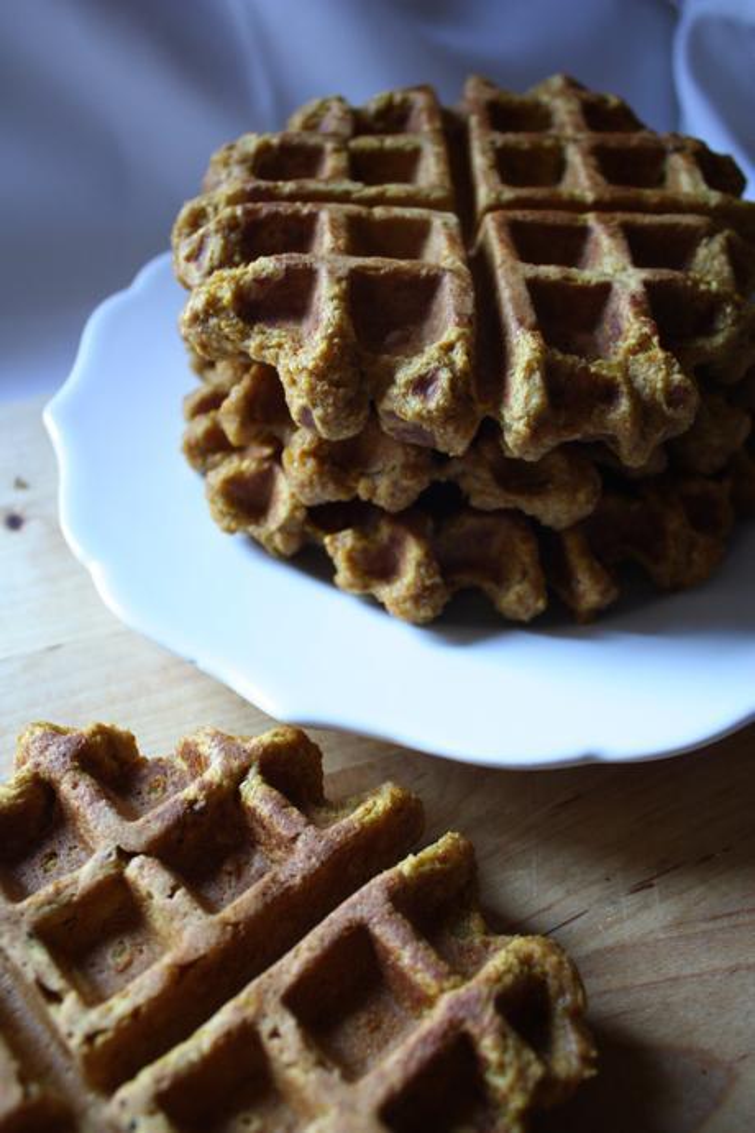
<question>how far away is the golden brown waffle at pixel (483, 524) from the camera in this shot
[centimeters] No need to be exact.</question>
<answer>Depth: 56cm.</answer>
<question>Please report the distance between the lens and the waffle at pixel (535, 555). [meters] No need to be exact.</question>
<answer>0.55m from the camera.</answer>
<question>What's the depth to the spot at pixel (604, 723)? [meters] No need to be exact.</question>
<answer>Looks like 0.52m.</answer>
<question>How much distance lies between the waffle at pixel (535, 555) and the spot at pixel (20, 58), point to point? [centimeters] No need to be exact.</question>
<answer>Best guess: 33cm.</answer>
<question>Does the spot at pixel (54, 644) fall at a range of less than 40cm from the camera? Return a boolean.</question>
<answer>false</answer>
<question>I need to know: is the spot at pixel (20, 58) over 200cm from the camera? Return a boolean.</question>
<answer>false</answer>
